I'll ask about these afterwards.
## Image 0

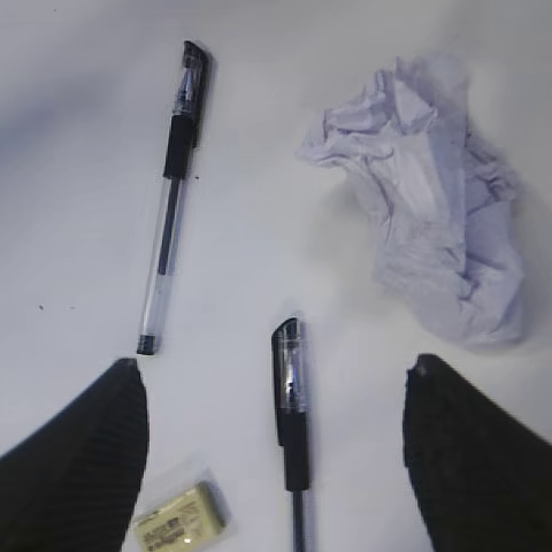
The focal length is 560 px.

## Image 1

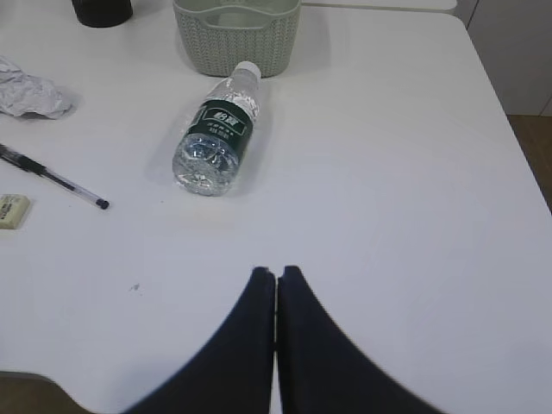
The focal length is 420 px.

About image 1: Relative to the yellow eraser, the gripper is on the right.
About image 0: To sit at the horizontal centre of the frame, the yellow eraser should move right.
